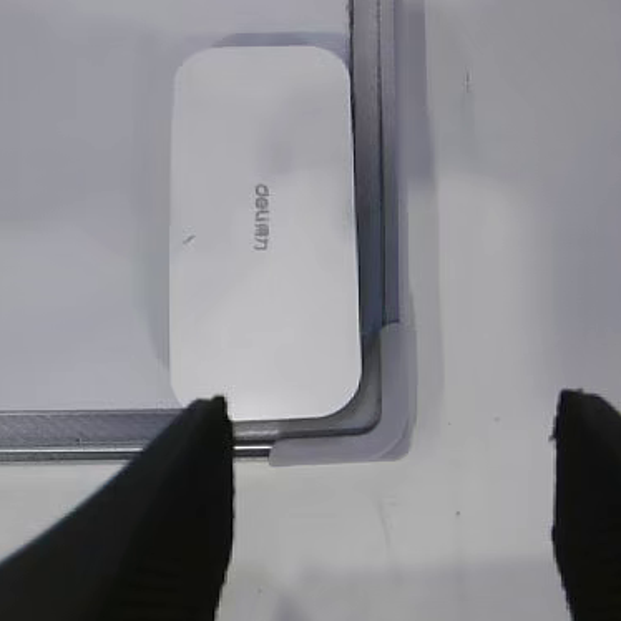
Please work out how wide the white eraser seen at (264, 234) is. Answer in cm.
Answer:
6.0 cm, roughly.
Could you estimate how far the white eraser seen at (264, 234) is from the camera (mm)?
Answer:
Roughly 268 mm from the viewpoint.
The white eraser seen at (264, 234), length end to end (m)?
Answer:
Maybe 0.129 m.
